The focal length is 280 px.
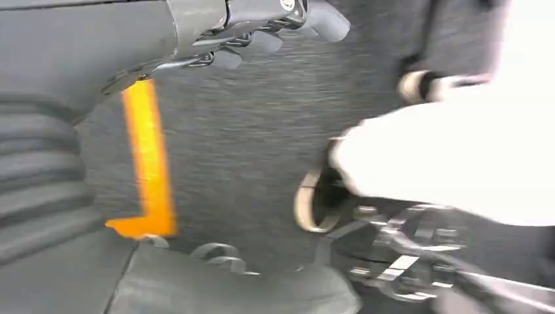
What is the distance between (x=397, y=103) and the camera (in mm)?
824

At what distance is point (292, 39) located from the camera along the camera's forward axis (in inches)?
28.45

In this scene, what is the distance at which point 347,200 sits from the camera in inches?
30.43

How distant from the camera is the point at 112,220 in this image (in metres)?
0.716

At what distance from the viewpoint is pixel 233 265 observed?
0.793m

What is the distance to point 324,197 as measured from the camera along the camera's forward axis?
2.471 feet

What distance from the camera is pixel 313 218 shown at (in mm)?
755

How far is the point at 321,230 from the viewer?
778 mm
